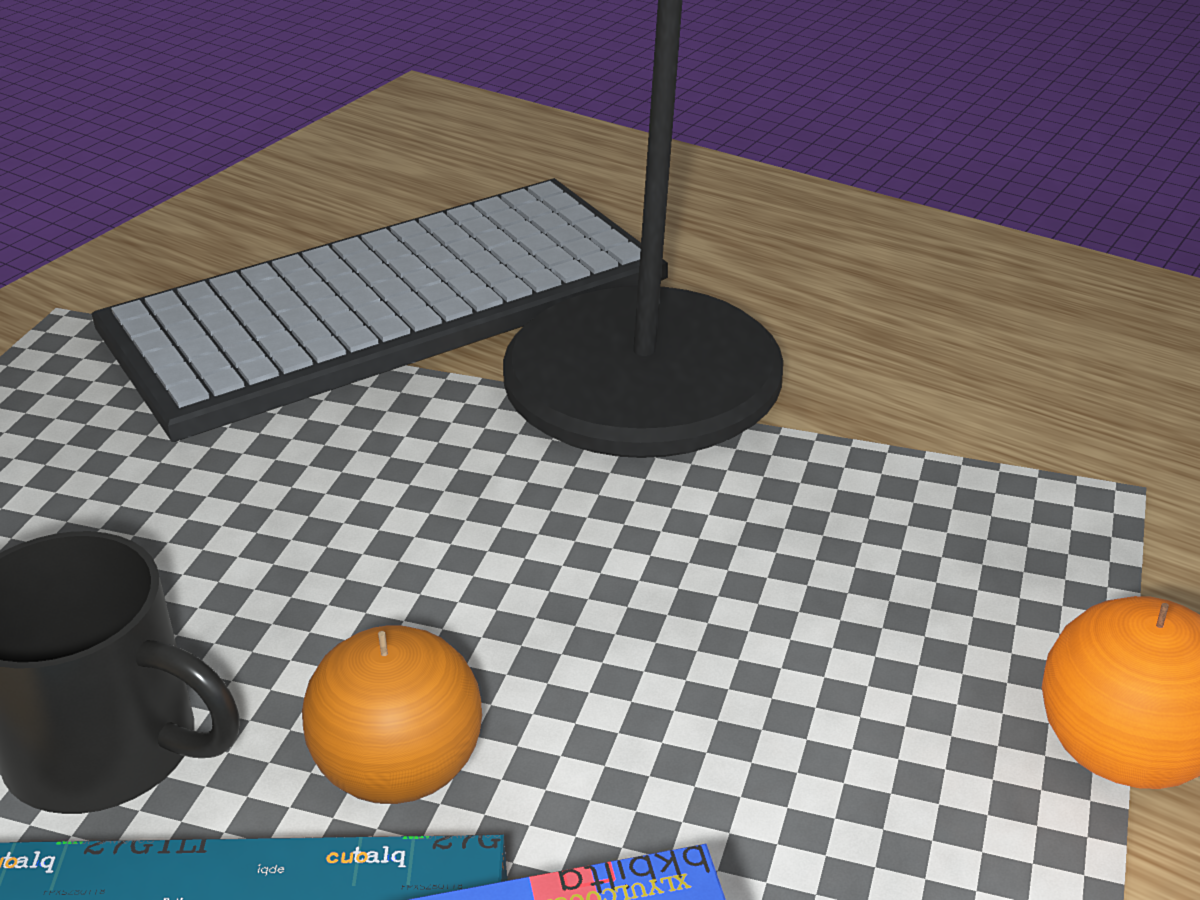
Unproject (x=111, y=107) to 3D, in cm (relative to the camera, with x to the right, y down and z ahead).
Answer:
(-92.9, -65.1, 294.0)

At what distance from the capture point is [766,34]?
3.177 metres

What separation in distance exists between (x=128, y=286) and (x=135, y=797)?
40.9 cm

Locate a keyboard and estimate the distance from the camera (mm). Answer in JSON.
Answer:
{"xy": [362, 305], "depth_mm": 859}

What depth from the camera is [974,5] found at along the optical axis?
10.787 feet

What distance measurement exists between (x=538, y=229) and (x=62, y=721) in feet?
1.523

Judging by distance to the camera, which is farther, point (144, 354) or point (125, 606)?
point (144, 354)

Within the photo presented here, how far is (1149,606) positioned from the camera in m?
0.577

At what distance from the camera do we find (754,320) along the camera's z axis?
32.89 inches

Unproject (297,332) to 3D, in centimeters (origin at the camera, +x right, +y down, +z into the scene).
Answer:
(-16.3, -6.4, 83.6)

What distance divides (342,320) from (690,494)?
0.230m

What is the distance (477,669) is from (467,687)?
7.4 cm

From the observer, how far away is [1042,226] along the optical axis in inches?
98.24

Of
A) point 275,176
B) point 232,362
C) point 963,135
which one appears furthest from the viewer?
point 963,135

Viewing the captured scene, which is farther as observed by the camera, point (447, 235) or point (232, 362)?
point (447, 235)

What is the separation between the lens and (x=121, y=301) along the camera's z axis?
904 mm

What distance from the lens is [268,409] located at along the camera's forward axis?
80.3cm

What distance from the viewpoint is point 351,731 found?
55.5 centimetres
